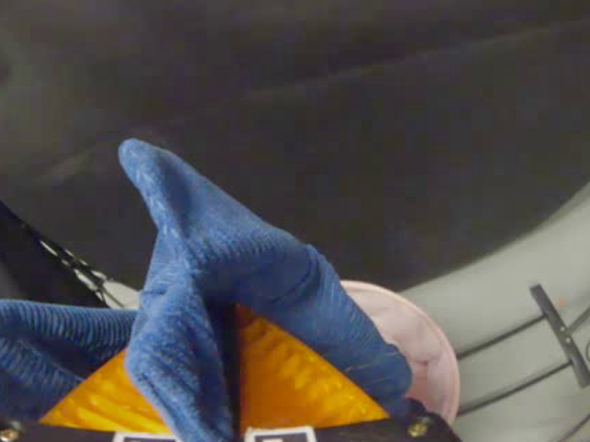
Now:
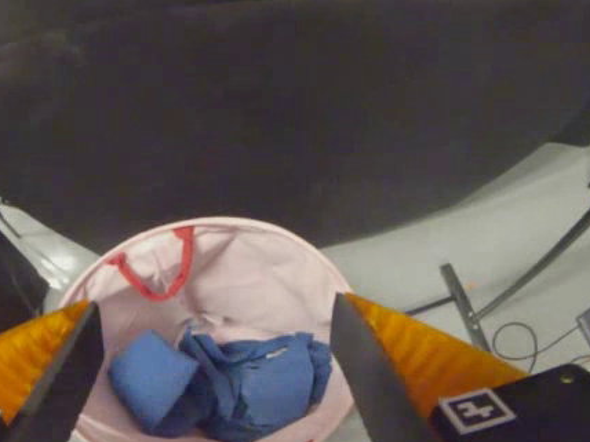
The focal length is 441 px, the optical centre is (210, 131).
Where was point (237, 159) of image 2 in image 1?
[330, 218]
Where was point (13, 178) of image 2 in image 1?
[118, 258]
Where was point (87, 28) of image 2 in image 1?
[174, 120]
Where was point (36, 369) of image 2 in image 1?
moved
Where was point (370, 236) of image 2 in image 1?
[462, 268]
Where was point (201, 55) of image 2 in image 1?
[284, 132]
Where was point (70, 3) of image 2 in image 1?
[154, 100]
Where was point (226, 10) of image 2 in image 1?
[300, 89]
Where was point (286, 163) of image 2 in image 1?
[375, 216]
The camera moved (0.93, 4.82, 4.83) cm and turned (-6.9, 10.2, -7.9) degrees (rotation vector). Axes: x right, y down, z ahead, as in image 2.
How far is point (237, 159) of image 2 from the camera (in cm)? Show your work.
Match in image 1: (330, 218)
Lens distortion: too large to triangulate
Estimated depth ~ 72.8 cm
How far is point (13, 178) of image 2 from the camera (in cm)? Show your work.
Match in image 1: (118, 258)
Lens distortion: too large to triangulate
Estimated depth ~ 75.3 cm
